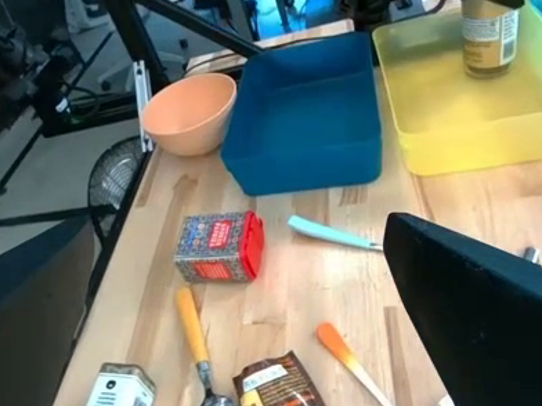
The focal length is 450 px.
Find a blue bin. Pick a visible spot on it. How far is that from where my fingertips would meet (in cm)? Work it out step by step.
Where the fingertips would meet: at (251, 238), depth ≈ 10.9 cm
Blue bin: at (303, 136), depth ≈ 62.3 cm
Forward = object depth - fingertip depth = 62.3 - 10.9 = 51.4 cm
Right of the fingertips ≈ 12.1 cm
Down from the fingertips ≈ -5.5 cm
Straight-line distance = √(forward² + right² + down²) = √(51.4² + 12.1² + (-5.5)²) = 53.1 cm
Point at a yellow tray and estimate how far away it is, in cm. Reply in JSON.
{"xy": [501, 130], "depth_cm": 42.5}
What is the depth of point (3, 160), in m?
2.910
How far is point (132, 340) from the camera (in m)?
0.466
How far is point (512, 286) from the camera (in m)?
0.073
